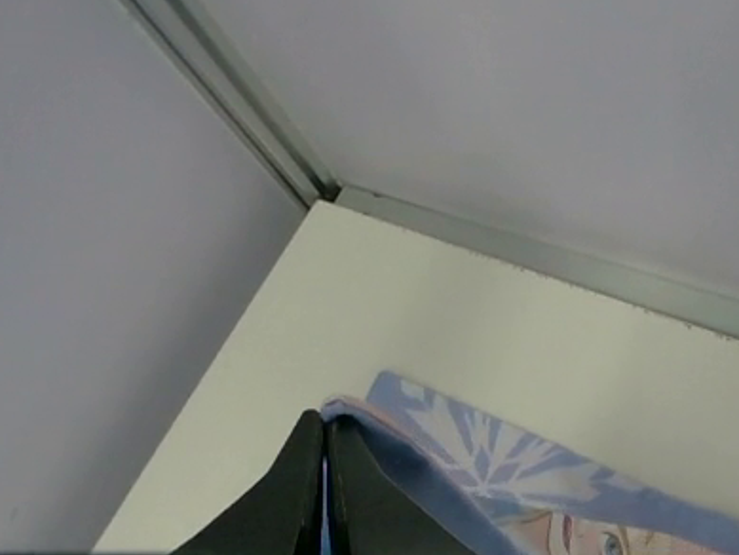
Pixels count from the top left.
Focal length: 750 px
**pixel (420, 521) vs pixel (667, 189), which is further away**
pixel (667, 189)

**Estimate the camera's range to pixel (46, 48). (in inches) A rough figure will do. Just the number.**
17

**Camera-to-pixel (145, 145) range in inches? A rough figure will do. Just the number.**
20

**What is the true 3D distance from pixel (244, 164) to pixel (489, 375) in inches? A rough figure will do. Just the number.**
10

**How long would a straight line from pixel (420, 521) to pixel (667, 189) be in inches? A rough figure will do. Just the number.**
13

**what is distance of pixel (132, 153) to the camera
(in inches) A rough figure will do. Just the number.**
20

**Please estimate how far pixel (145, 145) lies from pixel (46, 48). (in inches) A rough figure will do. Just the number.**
4

